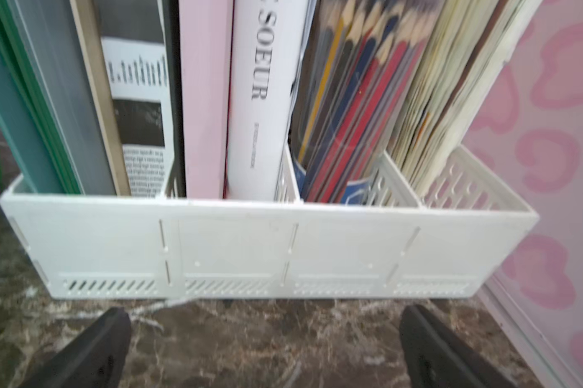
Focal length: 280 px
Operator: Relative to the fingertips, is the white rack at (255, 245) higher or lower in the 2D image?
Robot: higher
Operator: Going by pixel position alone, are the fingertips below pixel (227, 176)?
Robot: yes
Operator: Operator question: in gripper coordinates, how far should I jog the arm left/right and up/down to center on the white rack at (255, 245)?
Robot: left 0.5 cm, down 3.8 cm
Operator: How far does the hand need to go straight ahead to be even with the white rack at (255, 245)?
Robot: 7.8 cm
